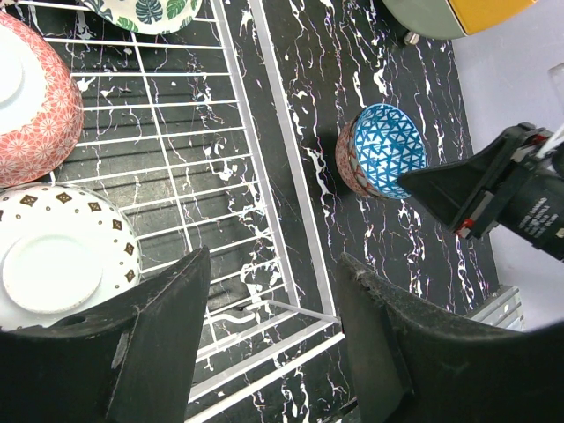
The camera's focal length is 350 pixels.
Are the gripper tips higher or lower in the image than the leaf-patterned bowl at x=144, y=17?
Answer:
lower
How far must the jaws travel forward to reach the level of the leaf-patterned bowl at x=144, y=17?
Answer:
21.5 cm
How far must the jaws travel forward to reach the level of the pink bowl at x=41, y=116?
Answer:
9.5 cm
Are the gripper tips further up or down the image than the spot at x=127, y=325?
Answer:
up
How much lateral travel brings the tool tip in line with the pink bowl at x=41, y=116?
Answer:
left 14.1 cm
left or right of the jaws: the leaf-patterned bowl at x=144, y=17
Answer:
left
